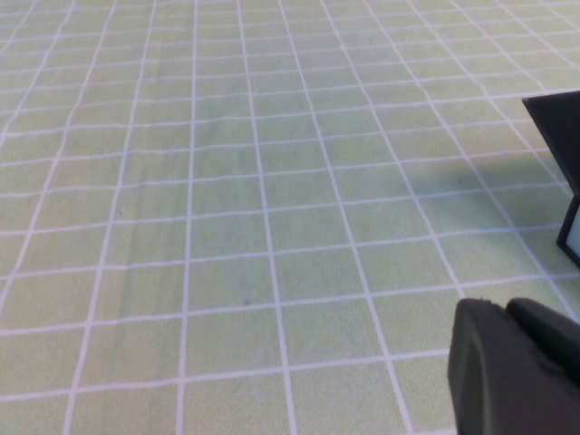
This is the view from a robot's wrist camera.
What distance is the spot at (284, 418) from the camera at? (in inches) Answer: 9.4 in
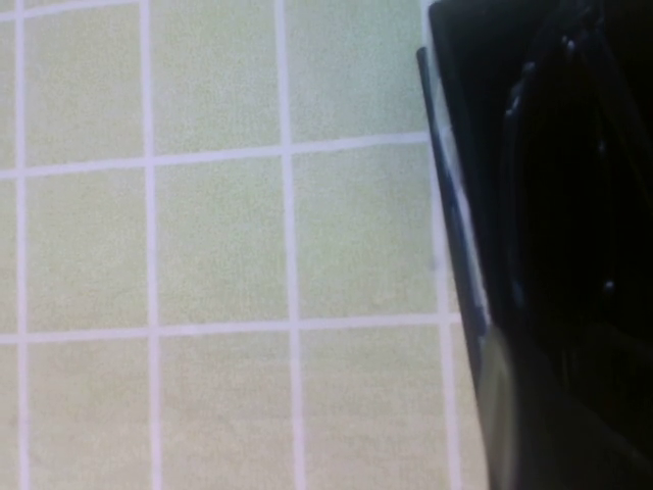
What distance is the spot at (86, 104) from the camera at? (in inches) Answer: 7.1 in
